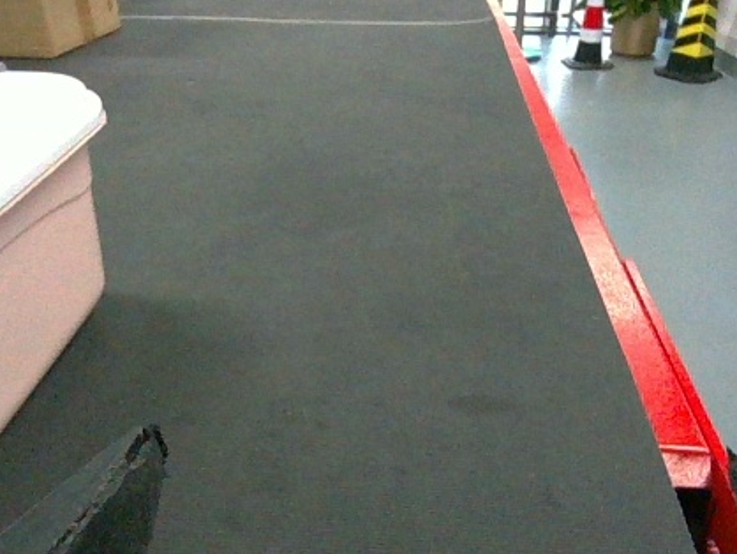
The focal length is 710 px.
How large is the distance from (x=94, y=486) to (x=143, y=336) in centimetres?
41.5

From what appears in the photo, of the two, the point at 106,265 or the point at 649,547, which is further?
the point at 106,265

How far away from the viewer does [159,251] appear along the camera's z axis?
1.942 ft

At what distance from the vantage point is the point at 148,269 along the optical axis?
0.567m

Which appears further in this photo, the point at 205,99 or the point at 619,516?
the point at 205,99

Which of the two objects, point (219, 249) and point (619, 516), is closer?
point (619, 516)

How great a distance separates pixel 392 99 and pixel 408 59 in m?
0.218

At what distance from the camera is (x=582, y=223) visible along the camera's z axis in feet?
2.129

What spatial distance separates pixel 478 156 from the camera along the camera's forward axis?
79.1 centimetres

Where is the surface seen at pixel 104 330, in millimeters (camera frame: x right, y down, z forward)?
(-182, 37, 488)

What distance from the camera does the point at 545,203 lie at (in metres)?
0.680

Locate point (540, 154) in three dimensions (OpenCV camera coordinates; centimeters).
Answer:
(19.4, -13.8, 79.7)

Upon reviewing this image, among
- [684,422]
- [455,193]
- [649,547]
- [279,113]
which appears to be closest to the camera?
[649,547]

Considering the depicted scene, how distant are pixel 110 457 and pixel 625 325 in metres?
0.461

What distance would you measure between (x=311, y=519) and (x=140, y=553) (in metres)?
0.268

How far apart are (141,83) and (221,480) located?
81.9cm

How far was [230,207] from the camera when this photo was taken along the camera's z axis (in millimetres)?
671

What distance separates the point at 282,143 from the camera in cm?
82.5

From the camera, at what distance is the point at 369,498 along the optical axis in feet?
1.183

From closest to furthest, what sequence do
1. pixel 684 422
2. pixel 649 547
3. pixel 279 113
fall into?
1. pixel 649 547
2. pixel 684 422
3. pixel 279 113

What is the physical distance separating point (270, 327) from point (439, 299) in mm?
127

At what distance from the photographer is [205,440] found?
1.301 ft

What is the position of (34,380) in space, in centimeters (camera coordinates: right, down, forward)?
(-19.5, 6.1, 41.4)
